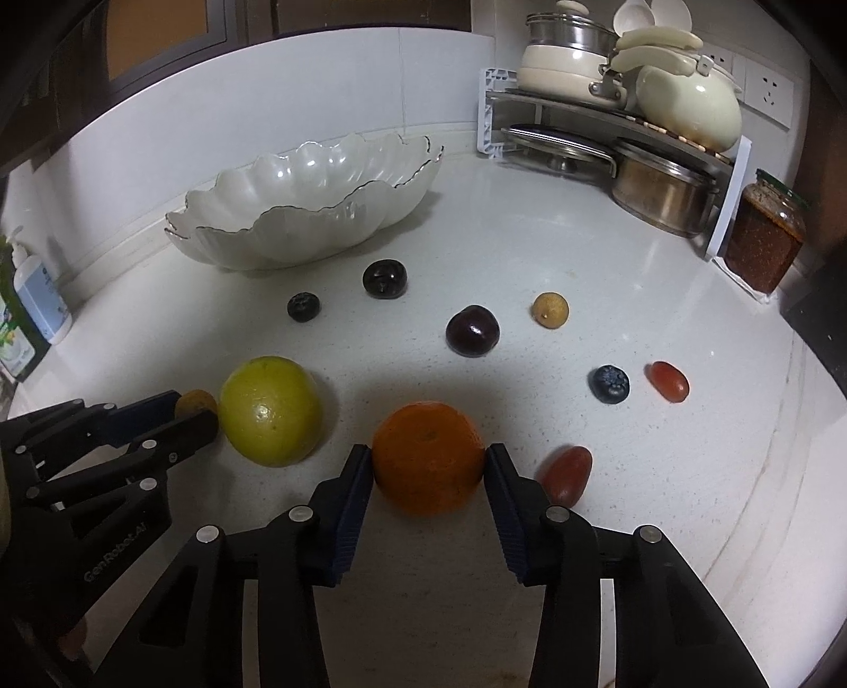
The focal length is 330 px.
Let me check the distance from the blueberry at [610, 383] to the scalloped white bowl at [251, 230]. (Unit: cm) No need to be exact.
about 23 cm
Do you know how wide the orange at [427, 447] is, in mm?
about 40 mm
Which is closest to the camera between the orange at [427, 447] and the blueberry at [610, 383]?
the orange
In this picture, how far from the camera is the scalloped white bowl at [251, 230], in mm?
about 179 mm
